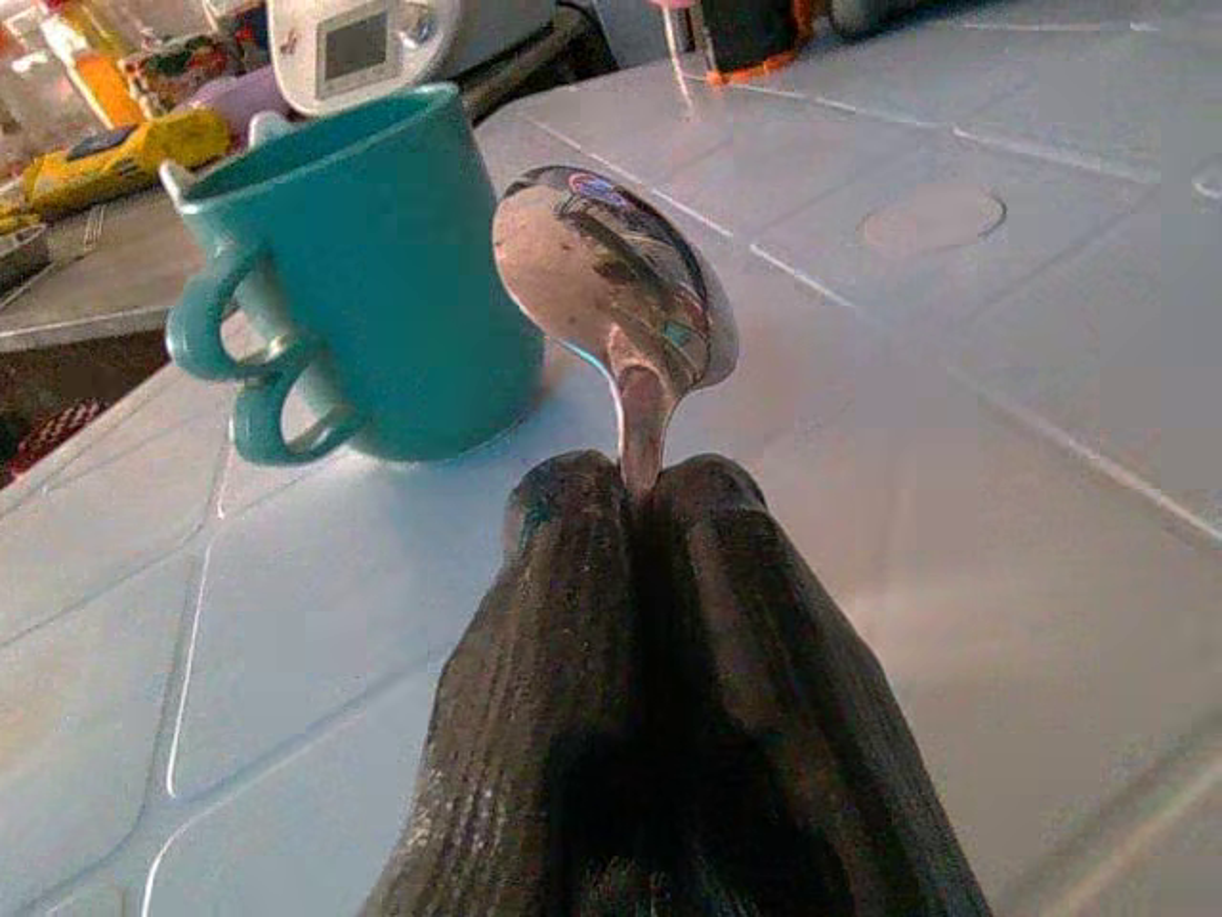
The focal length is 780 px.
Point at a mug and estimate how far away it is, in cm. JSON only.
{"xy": [346, 234], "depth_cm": 18.2}
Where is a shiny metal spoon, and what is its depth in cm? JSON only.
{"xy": [592, 262], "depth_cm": 12.4}
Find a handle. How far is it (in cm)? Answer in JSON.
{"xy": [260, 440], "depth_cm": 19.0}
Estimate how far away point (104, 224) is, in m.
0.890
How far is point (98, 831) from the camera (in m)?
0.171
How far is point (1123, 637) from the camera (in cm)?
13.1
